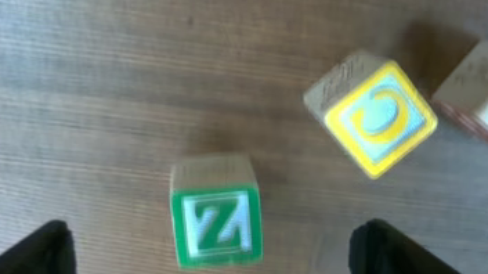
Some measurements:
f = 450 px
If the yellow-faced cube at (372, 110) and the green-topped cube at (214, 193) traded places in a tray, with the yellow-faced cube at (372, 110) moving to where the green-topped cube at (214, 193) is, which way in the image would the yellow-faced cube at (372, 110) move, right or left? left
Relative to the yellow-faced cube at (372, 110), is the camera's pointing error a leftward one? yes
